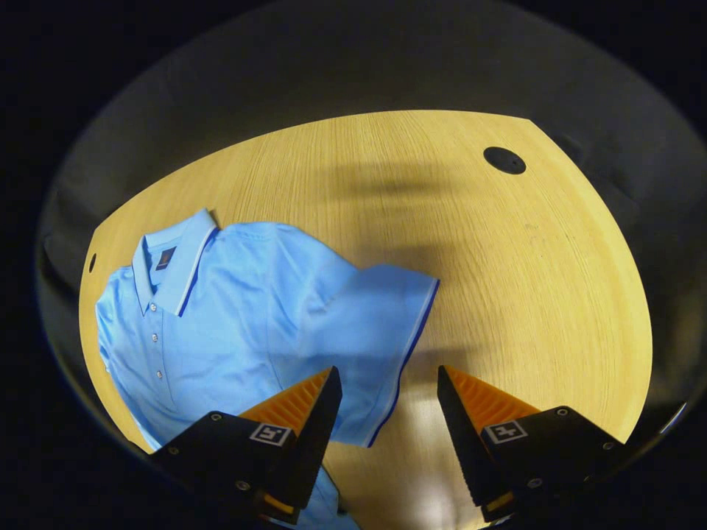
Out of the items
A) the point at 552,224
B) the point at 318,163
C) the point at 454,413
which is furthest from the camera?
the point at 318,163

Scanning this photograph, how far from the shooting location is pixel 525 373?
11.6 cm

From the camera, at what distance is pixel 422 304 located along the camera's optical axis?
155 millimetres

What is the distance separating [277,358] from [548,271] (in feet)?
0.75

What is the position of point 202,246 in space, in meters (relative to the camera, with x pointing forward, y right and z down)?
(0.206, -0.156, -0.022)

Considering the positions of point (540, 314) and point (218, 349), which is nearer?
point (540, 314)

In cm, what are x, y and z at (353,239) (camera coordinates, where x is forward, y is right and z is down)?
(18.6, 0.0, -2.3)

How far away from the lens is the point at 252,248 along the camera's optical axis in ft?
0.66

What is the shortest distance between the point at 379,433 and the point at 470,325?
10.7cm

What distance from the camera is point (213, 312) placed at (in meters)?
0.18

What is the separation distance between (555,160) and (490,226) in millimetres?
201

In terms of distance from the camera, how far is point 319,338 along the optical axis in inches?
6.20

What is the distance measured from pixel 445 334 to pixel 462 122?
307 millimetres

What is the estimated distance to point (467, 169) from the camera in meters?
0.20

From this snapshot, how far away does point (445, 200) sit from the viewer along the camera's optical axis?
190 mm

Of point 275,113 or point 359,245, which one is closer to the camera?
point 359,245

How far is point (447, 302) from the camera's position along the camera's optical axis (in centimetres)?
15.2

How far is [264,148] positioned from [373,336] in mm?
294

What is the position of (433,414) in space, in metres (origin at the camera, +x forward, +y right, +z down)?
(0.120, 0.049, 0.112)

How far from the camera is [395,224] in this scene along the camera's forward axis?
18.6cm

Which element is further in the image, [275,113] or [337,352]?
[275,113]

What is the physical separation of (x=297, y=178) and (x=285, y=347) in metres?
0.18

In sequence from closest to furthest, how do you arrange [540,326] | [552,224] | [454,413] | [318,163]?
[454,413] < [540,326] < [552,224] < [318,163]
